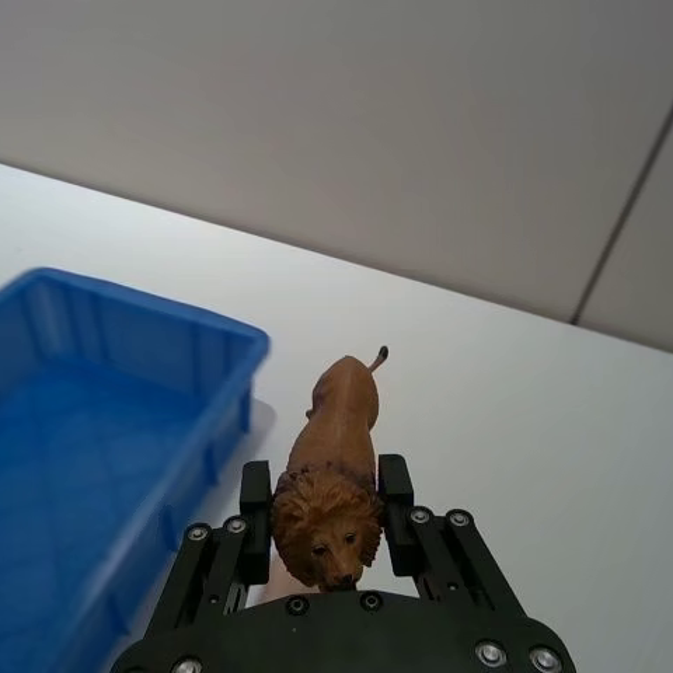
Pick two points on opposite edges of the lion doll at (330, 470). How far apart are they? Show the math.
True size ≈ 2.6 cm
Opposite edges: (285, 469), (374, 472)
Size in the image = √((374 - 285)² + (472 - 469)²) = 89 px
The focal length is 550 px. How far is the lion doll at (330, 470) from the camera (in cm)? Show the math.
Depth = focal length · true size / size in the image = 550 · 2.6 / 89 = 16.1 cm
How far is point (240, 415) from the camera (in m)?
0.363
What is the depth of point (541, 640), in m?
0.103
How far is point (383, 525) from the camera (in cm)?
15.6
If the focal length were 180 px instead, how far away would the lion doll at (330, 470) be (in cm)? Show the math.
Depth = focal length · true size / size in the image = 180 · 2.6 / 89 = 5.3 cm
